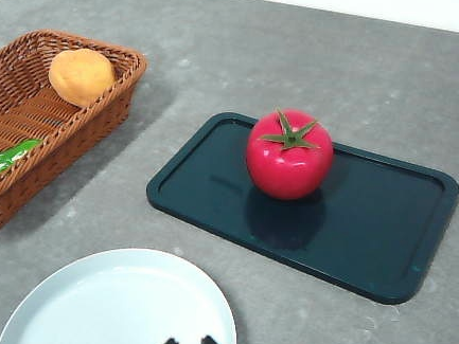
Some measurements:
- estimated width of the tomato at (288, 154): 0.076 metres
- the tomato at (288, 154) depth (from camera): 0.415 metres
